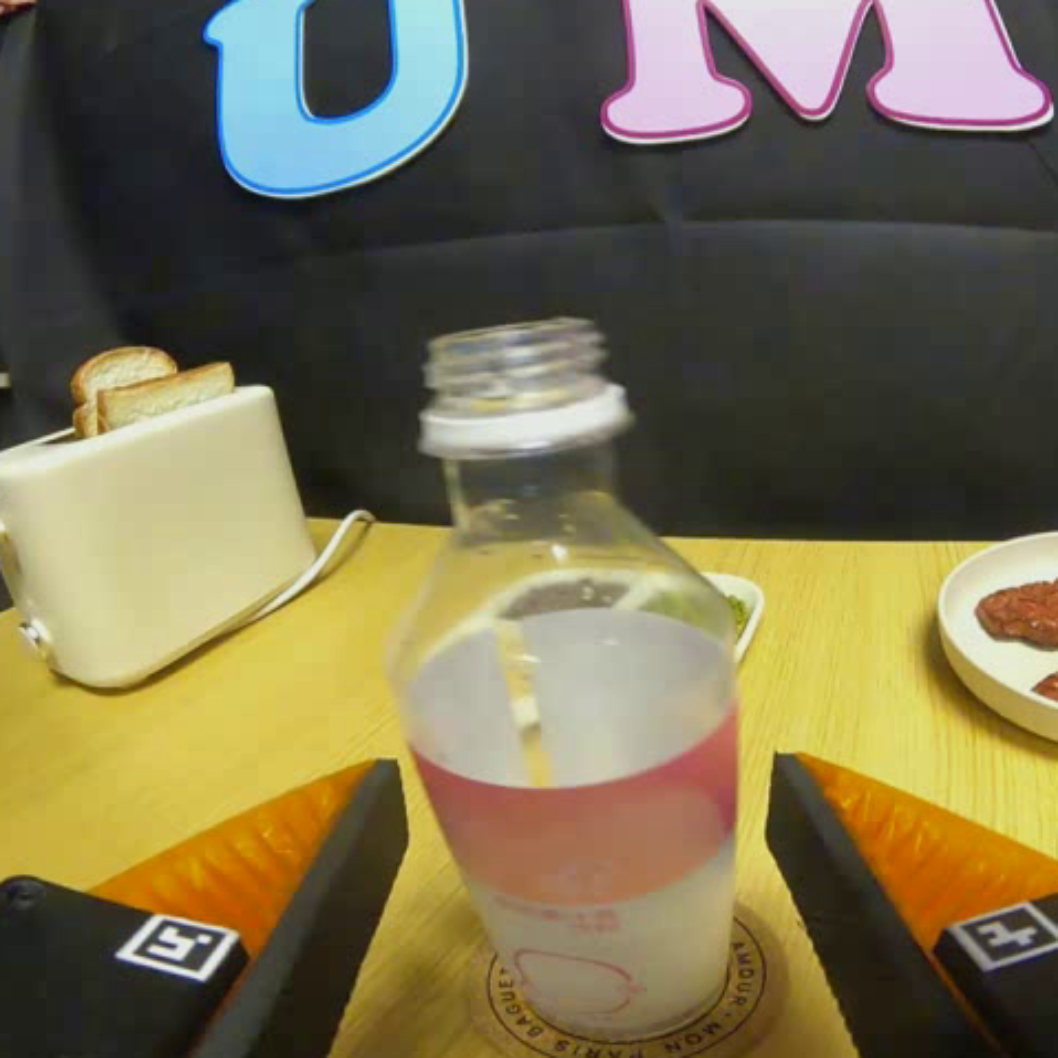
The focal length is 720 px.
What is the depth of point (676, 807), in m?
0.104
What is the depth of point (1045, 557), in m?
0.354
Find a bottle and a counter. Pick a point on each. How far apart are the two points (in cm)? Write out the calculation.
Bottle: pixel (577, 716), depth ≈ 9.8 cm
Counter: pixel (47, 760), depth ≈ 27.0 cm
Difference in the image plane ≈ 31.9 cm
Depth difference = 27.0 - 9.8 = 17.2 cm
Straight-line distance = sqrt(difference in the image plane^2 + depth difference^2) = sqrt(31.9^2 + 17.2^2) = 36.2 cm
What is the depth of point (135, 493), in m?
0.364
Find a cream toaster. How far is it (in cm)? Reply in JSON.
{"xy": [146, 529], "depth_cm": 37.0}
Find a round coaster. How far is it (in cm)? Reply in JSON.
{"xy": [749, 999], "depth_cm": 13.5}
